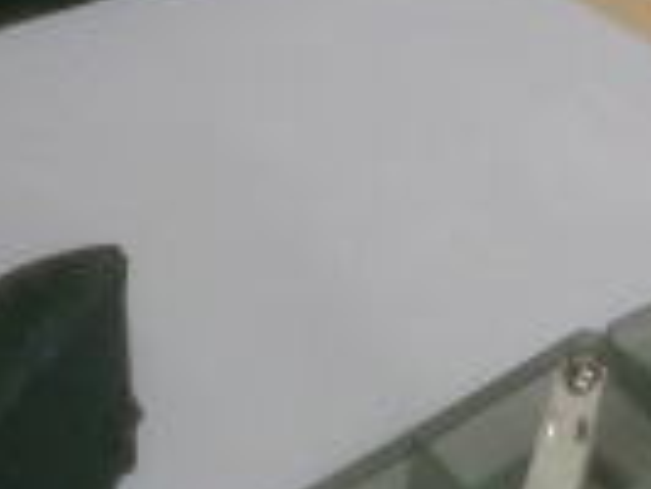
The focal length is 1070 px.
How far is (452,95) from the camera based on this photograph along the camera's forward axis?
17.95 inches

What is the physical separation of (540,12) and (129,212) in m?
0.228

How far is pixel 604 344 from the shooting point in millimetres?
291

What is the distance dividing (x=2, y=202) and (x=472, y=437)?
21.5cm

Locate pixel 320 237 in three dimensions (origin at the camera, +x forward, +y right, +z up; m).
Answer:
(0.389, -0.001, 0.003)

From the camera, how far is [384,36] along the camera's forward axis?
1.615 ft

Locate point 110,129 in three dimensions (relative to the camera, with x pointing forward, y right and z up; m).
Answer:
(0.441, -0.087, 0.047)

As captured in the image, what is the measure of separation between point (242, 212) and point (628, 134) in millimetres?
163

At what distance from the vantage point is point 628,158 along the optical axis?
0.421 meters

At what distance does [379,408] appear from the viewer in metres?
0.329

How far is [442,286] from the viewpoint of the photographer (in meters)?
0.369

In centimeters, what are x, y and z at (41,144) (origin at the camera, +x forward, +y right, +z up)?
(43.4, -11.3, 4.0)

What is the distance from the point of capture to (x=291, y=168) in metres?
0.419

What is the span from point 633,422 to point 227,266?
15.4cm

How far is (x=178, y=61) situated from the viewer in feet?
1.567

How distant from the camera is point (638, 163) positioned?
420 millimetres
